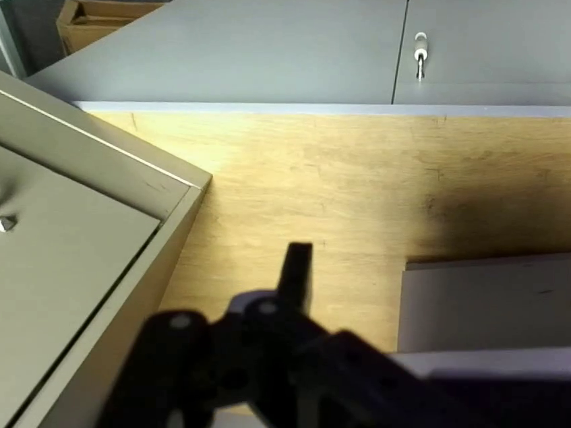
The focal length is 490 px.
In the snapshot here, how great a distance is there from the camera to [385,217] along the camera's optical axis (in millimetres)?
714

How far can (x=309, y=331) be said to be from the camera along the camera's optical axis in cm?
11.3

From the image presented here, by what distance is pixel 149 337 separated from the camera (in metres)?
0.113

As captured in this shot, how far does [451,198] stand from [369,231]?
0.132 m

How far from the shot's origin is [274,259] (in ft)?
2.649

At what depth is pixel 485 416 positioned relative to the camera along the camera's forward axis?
0.276 ft

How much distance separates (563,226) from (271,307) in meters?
0.654

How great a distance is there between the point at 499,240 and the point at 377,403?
26.48 inches

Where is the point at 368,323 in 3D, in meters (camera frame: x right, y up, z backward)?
(0.143, -0.189, -0.838)

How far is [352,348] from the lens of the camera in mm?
97

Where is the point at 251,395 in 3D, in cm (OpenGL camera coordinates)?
(-0.8, -4.3, -11.9)

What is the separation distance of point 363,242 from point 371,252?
0.071 feet

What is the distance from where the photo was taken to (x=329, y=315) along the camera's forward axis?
0.847 meters

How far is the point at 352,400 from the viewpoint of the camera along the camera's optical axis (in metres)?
0.083

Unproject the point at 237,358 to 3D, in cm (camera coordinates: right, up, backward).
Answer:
(-1.1, -3.3, -11.5)

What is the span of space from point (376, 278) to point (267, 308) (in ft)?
2.226

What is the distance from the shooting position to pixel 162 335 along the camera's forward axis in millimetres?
112

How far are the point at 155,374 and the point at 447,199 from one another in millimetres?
627
